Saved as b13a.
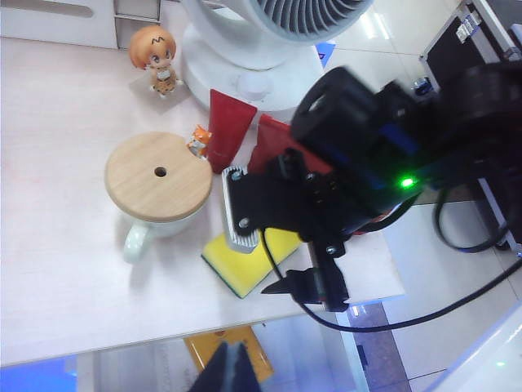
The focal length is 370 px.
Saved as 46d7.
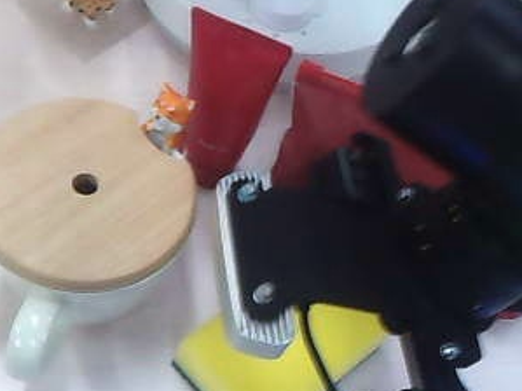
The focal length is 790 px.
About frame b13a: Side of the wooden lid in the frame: left.
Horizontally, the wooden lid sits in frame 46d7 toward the left.
